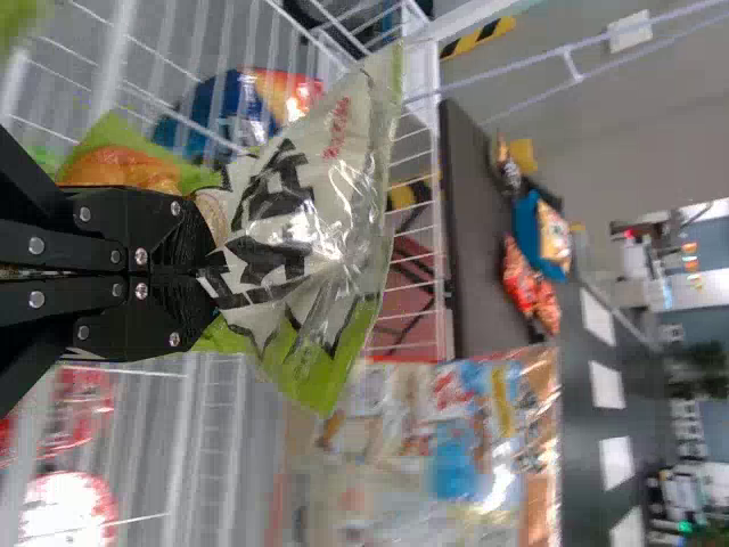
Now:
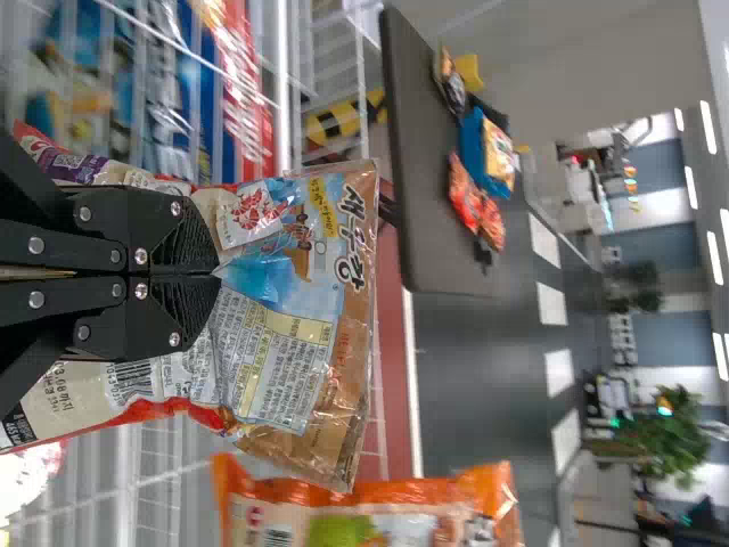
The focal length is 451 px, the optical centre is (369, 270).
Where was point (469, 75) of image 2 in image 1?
[524, 159]
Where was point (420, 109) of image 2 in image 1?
[476, 194]
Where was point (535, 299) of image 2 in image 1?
[589, 379]
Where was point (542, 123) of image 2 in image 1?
[598, 205]
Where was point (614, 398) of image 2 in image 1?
[682, 497]
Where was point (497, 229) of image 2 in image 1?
[552, 312]
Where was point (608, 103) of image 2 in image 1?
[668, 187]
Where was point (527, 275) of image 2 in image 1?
[581, 354]
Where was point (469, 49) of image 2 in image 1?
[524, 135]
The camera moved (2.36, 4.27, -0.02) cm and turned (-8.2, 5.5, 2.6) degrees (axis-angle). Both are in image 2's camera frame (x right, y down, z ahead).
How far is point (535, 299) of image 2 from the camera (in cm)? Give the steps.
Match in image 1: (589, 379)
Lens distortion: small
Without the rotation = (589, 379) rotated by (8.2, -5.5, -2.6) degrees = (537, 301)
Shift in x = 537 - 535 = 2 px, too small to triangulate
Estimated depth: about 552.2 cm
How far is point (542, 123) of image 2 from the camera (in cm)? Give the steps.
Match in image 1: (598, 205)
Lens distortion: small
Without the rotation = (598, 205) rotated by (8.2, -5.5, -2.6) degrees = (548, 132)
Shift in y = 132 - 123 = 9 px, too small to triangulate
Estimated depth: about 190.9 cm
